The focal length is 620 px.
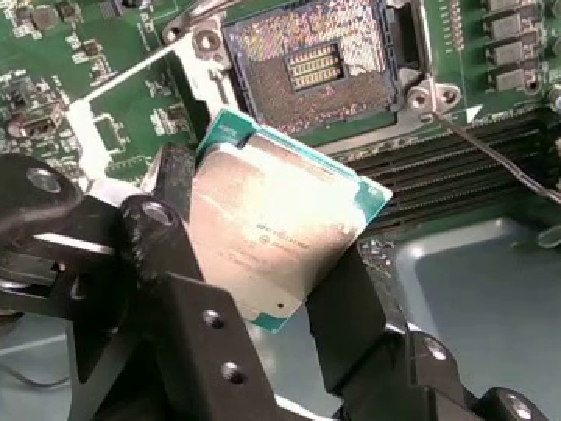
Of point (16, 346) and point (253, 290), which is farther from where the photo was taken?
point (16, 346)

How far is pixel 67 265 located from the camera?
0.107 meters

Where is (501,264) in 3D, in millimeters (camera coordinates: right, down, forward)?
(93, 23, 269)

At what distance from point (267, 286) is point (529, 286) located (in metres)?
0.145

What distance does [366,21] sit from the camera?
234 mm

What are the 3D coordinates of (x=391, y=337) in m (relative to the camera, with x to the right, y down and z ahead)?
(0.022, 0.026, 0.125)

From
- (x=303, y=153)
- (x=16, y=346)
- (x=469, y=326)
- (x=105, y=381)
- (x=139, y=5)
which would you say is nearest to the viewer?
(x=105, y=381)

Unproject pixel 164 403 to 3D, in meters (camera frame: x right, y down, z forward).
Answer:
(-0.015, 0.025, 0.078)

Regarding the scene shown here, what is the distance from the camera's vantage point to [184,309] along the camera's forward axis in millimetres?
87

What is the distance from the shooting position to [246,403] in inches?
2.97

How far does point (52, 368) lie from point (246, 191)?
189 mm

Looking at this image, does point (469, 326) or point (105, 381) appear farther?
point (469, 326)

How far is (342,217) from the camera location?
146 mm

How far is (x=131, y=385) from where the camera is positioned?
0.303 feet

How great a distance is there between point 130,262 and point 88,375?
2.2cm

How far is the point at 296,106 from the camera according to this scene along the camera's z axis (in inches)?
9.84

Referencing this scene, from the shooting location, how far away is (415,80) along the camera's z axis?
24.7 cm

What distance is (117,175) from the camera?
26.3 centimetres

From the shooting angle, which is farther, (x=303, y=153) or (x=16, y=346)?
(x=16, y=346)

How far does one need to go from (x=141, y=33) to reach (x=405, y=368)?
0.171 m

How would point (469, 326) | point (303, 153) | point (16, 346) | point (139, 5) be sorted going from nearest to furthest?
point (303, 153), point (139, 5), point (469, 326), point (16, 346)

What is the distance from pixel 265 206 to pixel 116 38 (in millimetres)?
125

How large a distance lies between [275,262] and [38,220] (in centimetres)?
6.6
